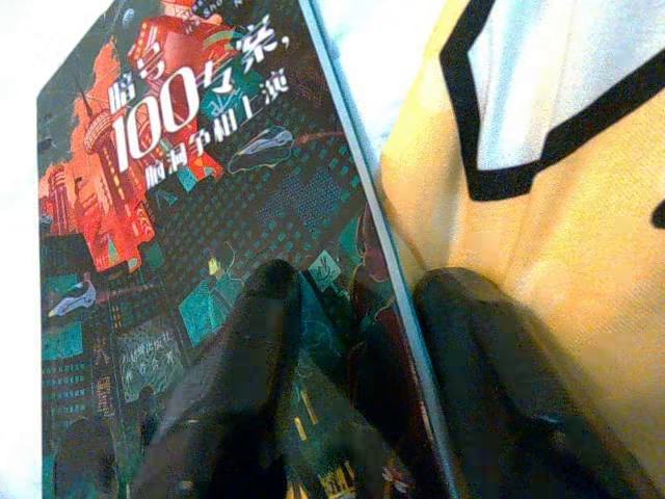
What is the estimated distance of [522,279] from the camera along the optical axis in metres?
0.084

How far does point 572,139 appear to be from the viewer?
8.0cm

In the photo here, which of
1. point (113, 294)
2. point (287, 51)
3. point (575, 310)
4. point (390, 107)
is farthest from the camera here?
point (113, 294)

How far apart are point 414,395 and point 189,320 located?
7.3 cm

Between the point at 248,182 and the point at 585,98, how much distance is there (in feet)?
0.280

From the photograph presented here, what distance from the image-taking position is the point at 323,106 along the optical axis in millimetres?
113

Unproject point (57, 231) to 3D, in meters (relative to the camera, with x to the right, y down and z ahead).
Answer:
(-0.120, -0.006, 0.183)

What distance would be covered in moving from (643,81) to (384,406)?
0.078m

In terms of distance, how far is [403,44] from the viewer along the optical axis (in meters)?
0.099

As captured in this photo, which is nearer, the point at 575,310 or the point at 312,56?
the point at 575,310

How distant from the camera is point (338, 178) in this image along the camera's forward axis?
0.106 meters

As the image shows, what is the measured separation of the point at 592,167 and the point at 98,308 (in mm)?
159

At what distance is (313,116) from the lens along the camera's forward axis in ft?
0.374

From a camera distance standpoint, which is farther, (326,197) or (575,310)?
(326,197)

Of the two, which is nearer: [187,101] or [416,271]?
[416,271]

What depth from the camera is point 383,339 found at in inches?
3.66

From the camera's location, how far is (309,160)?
0.112 m

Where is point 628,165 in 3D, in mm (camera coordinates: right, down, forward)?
(53, -14, 74)

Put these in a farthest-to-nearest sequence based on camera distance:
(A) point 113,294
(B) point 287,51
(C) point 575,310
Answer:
(A) point 113,294 > (B) point 287,51 > (C) point 575,310

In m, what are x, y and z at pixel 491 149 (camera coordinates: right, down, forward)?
(0.033, -0.020, 0.087)

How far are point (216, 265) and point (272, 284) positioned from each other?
38 mm

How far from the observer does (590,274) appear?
0.077 metres
